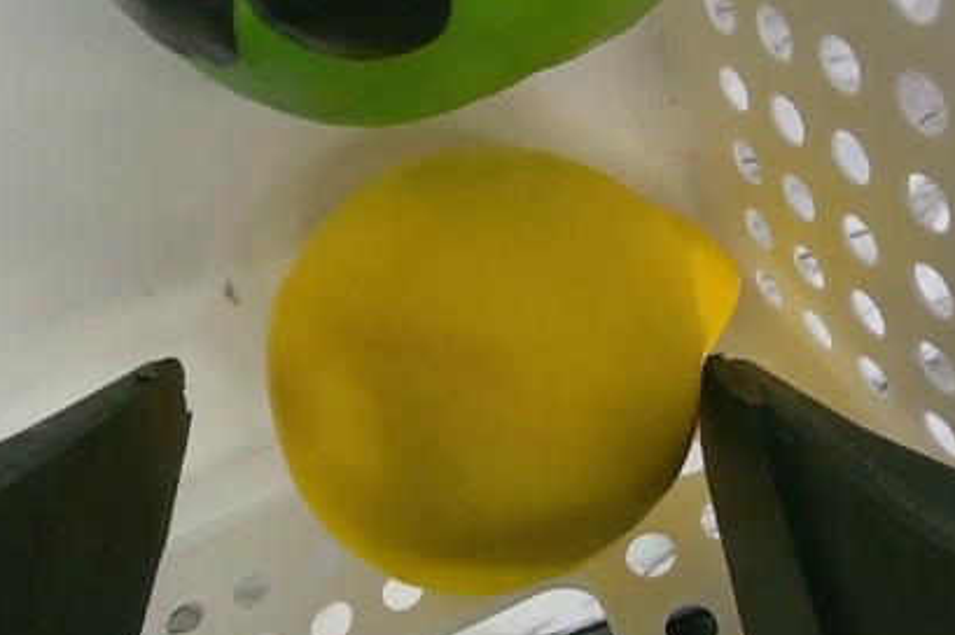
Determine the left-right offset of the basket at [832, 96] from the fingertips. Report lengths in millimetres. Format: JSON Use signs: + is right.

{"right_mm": 55}

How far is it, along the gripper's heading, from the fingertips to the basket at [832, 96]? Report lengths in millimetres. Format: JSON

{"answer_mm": 19}

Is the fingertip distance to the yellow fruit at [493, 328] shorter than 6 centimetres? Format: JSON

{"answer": true}

